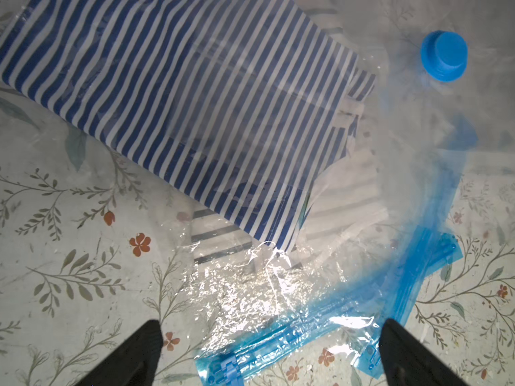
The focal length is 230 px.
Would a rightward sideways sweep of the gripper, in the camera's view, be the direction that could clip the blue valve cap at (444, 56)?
Yes

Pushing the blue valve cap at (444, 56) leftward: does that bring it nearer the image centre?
Yes

